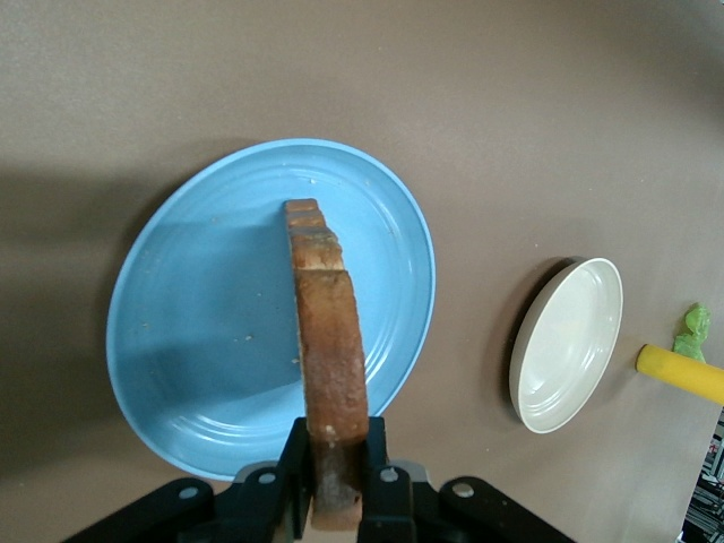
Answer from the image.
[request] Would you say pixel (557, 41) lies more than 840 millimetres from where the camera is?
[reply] no
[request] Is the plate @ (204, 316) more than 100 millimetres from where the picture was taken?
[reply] yes
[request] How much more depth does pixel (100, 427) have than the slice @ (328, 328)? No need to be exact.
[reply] roughly 88 millimetres
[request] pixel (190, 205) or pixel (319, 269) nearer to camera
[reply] pixel (319, 269)
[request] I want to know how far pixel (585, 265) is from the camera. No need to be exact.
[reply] roughly 438 millimetres
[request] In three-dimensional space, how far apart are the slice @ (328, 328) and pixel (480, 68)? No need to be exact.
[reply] roughly 264 millimetres
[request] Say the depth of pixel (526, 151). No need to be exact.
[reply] roughly 372 millimetres
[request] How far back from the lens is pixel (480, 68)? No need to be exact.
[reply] roughly 314 millimetres
